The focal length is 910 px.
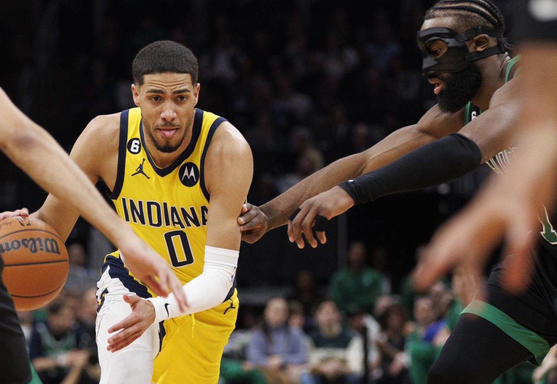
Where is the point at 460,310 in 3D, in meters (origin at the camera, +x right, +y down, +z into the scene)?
(1.77, 1.16, 8.90)

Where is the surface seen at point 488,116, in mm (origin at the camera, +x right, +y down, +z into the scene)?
(817, -295, 3551)

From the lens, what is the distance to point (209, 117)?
4640mm

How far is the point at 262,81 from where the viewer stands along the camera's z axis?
14.7m

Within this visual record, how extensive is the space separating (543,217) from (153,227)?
6.07 ft

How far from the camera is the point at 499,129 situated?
349 centimetres

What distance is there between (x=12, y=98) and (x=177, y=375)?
11.9 metres

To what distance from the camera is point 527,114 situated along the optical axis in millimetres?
2019

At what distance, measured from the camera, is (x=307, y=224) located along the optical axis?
3504 millimetres

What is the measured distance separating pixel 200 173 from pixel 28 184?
838 cm

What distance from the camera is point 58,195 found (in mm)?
2913

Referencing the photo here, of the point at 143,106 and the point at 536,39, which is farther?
the point at 143,106

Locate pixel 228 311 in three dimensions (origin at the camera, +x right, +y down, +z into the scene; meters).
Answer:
(-0.25, 0.61, 4.60)

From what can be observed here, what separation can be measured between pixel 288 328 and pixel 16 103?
6.85m

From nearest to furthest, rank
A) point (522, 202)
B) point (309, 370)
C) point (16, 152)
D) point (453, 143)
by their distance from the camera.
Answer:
point (522, 202) < point (16, 152) < point (453, 143) < point (309, 370)

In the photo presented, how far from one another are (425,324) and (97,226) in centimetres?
756

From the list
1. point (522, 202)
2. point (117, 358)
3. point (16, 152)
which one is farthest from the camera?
point (117, 358)

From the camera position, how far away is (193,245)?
14.9ft

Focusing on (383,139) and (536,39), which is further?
(383,139)

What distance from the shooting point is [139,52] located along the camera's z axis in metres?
4.53

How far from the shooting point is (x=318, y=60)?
15330 mm

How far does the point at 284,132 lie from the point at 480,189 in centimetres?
334

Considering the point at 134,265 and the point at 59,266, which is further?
the point at 59,266
